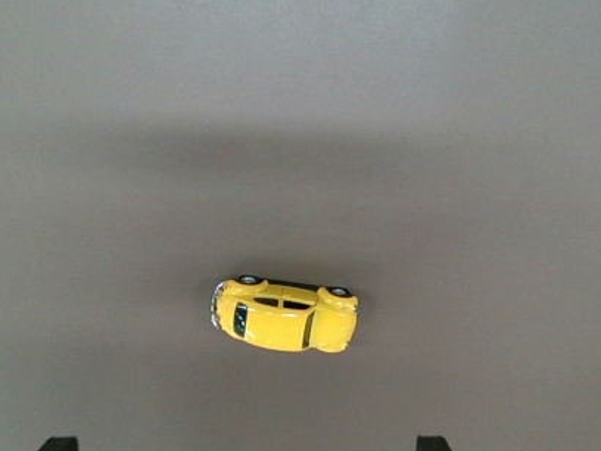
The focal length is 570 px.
[request] What's the z-distance of the spot at (329,0) from the camera?
(A) 8.8 cm (B) 18.2 cm (C) 4.2 cm (D) 37.8 cm
[reply] (D)
[request] From the camera, how far is the spot at (391,201)?
(A) 70.2 cm (B) 25.1 cm (C) 15.0 cm (D) 42.0 cm
[reply] (D)
[request] I'm trying to tell which is farther from the camera, the car at (283,314) or the spot at (152,404).
(A) the car at (283,314) (B) the spot at (152,404)
[reply] (B)
[request] How far is the spot at (286,18) from where the picture was taken?
(A) 38.1 cm (B) 10.8 cm (C) 20.3 cm (D) 5.8 cm
[reply] (A)
[request] Check: the spot at (304,93) nearer than 18 cm to camera?
(A) No (B) Yes
[reply] (A)
